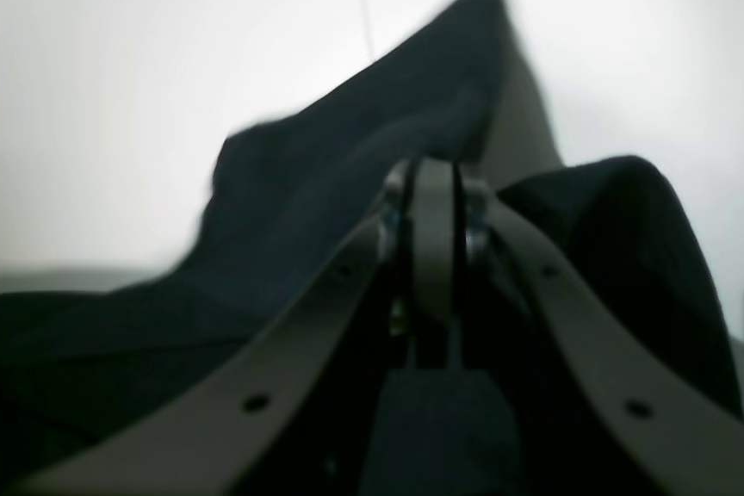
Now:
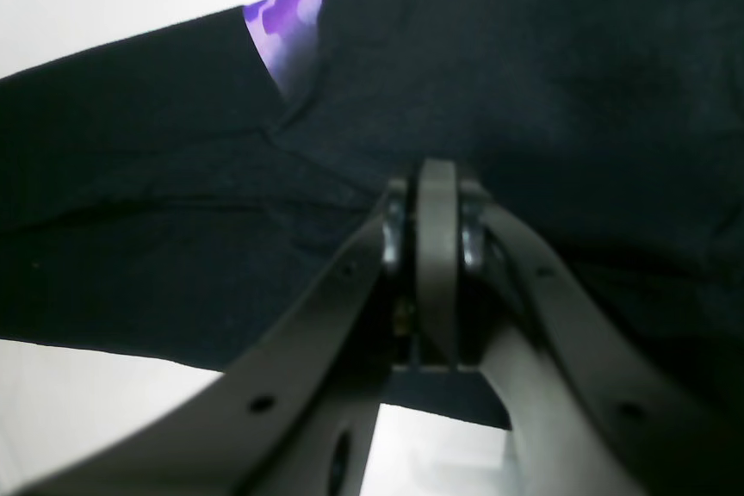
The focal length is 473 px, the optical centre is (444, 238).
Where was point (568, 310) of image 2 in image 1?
on the gripper
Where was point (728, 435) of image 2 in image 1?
on the gripper
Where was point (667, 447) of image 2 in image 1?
on the gripper
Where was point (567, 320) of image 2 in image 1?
on the gripper
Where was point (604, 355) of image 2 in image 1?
on the gripper
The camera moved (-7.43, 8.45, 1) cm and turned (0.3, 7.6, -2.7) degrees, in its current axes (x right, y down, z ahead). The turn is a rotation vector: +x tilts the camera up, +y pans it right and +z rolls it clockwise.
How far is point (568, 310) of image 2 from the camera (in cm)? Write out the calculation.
Match in image 1: it moves with the camera, so can't triangulate
Depth ≈ 7.6 cm
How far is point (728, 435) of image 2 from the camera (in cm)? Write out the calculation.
Match in image 1: it moves with the camera, so can't triangulate
Depth ≈ 5.4 cm
